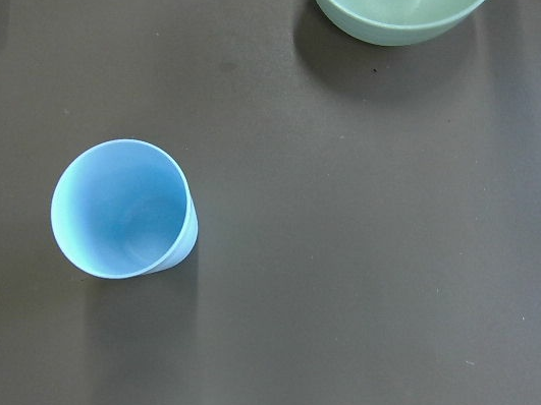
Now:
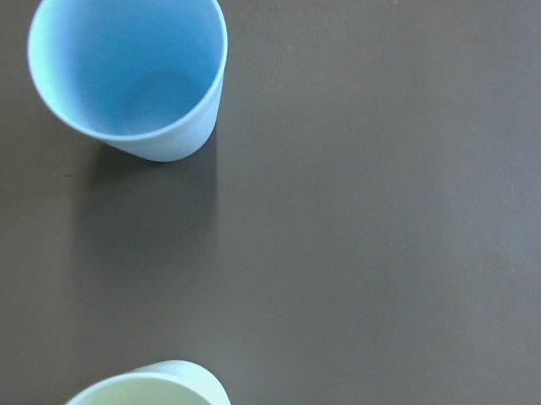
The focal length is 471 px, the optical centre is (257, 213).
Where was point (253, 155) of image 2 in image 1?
[226, 264]
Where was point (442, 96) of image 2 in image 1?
[379, 214]
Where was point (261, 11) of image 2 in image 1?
[234, 148]
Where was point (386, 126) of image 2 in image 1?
[333, 240]
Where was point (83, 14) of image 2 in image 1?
[91, 178]
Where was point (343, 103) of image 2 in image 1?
[299, 221]
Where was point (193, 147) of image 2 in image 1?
[178, 260]
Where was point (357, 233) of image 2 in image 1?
[308, 328]
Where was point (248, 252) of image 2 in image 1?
[221, 344]
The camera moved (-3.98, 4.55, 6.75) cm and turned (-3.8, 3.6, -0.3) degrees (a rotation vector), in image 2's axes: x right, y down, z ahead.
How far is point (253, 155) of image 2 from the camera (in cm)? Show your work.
In image 1: (226, 264)
Lens distortion: small
Corrected for the turn = (226, 264) rotated by (3.8, -3.6, 0.3) degrees = (196, 233)
Shift in y = 233 - 155 = 78 px
Pixels from centre = 233 - 213 = 20 px
Depth = (focal length * move down - pixels from centre * move ahead) / shift = (471 * 4.55 - 20 * 6.75) / 78 = (2143.05 - 135) / 78 = 2008.05 / 78 = 25.7 cm
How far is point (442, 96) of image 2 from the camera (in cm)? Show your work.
In image 1: (379, 214)
Lens distortion: small
Corrected for the turn = (379, 214) rotated by (3.8, -3.6, 0.3) degrees = (348, 183)
Shift in x = 348 - 442 = -94 px
Pixels from centre = 348 - 257 = 91 px
Depth = (focal length * move right - pixels from centre * move ahead) / shift = (471 * (-3.98) - 91 * 6.75) / (-94) = (-1874.58 - 614.25) / (-94) = -2488.83 / (-94) = 26.5 cm
